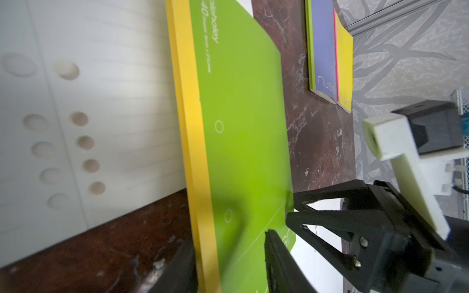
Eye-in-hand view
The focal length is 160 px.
If the camera turned away from the notebook seen at x=316, y=33 by mistake, from which edge of the view would the notebook seen at x=316, y=33 leave, left or right?
Answer: right
Which side should I shove the notebook seen at x=316, y=33 from, left or right, so it slides out of the frame across the more distant side edge?
Answer: right
